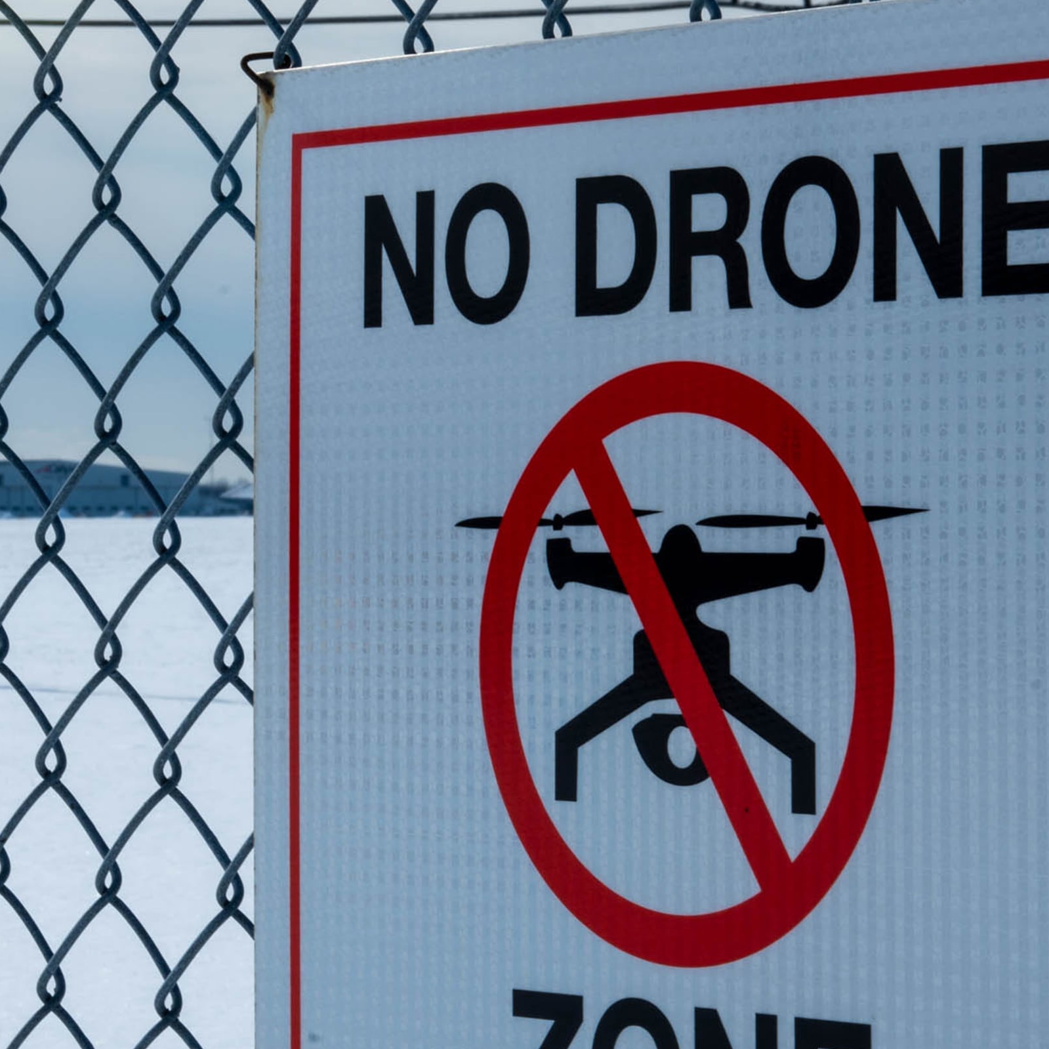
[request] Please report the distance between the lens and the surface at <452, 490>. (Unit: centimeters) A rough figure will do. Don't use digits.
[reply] One hundred forty-seven centimetres.
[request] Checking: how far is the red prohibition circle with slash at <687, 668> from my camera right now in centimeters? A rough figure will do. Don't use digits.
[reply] One hundred forty centimetres.
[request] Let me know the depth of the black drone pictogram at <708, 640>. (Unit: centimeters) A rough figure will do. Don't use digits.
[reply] One hundred forty centimetres.
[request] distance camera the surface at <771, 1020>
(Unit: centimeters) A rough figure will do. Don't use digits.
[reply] One hundred thirty-nine centimetres.
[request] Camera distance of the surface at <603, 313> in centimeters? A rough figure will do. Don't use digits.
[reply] One hundred forty-two centimetres.
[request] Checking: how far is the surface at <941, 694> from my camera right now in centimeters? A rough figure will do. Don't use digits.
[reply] One hundred thirty-five centimetres.
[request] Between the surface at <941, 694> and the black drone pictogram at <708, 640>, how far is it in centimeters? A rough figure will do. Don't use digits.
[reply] Ten centimetres.
